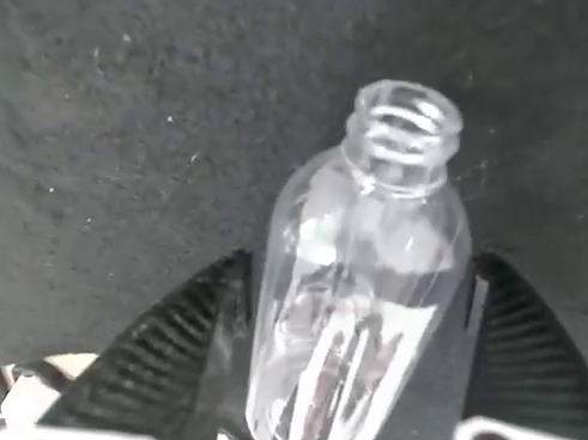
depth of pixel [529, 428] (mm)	81
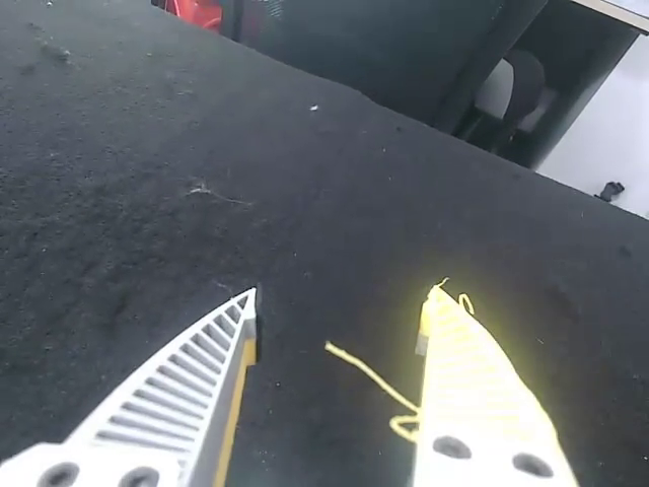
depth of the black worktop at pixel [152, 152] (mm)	302
